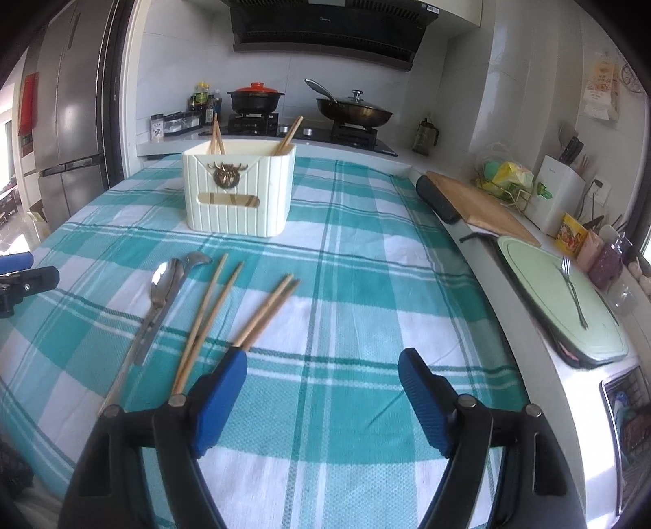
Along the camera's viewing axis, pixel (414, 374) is 9.2 cm out.
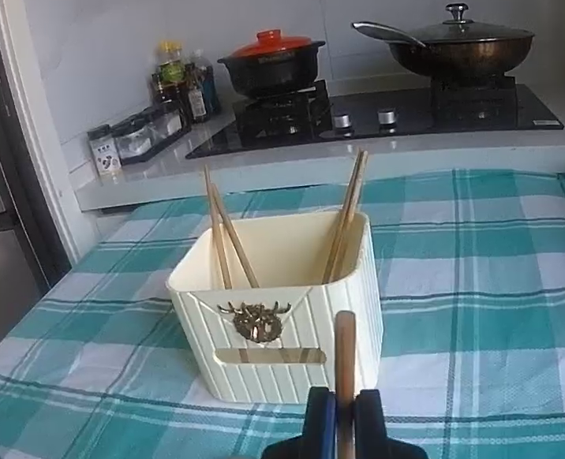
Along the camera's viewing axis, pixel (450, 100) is 92.7 cm out.
